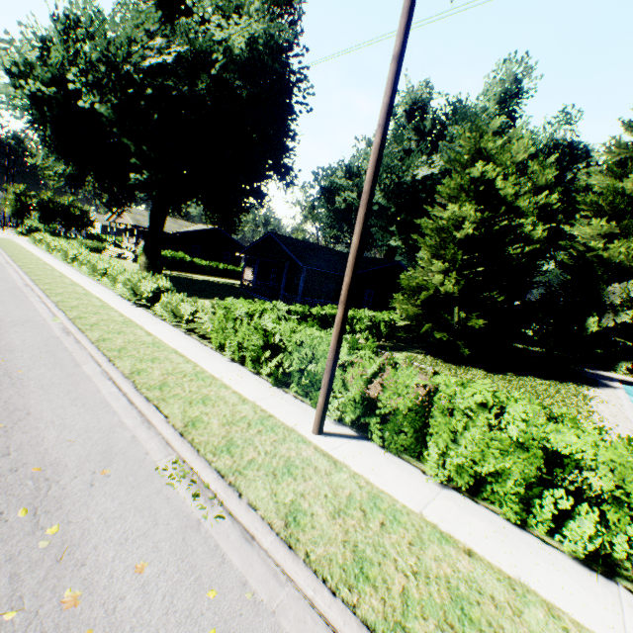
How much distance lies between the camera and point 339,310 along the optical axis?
19.5 ft

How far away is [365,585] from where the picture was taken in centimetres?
335

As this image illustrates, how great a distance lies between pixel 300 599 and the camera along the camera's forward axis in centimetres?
318

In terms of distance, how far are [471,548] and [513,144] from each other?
72.9ft

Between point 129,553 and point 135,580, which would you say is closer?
point 135,580

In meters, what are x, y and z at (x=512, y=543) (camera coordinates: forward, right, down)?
(4.41, 2.73, 3.16)

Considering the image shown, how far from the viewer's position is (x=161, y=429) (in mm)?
5461

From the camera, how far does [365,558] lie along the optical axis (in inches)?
145

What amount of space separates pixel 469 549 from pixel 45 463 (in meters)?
5.75

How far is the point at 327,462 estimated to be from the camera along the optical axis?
17.8ft

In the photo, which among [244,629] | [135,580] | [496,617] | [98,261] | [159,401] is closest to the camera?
[244,629]

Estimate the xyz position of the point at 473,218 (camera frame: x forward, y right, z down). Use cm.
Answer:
(1552, 769, -483)

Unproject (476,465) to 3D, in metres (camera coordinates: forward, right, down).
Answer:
(5.07, 2.56, 2.38)

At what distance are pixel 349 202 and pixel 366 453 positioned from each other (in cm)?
3488

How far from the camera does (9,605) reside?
8.68 ft

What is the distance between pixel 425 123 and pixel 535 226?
16.2 meters

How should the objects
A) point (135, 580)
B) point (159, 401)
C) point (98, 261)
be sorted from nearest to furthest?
1. point (135, 580)
2. point (159, 401)
3. point (98, 261)

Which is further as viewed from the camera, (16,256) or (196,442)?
(16,256)

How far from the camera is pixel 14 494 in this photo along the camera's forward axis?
3.70 metres

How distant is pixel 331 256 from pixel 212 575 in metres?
26.7

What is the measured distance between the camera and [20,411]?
17.2ft

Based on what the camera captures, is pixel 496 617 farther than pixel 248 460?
No

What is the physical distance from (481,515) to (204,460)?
14.2ft
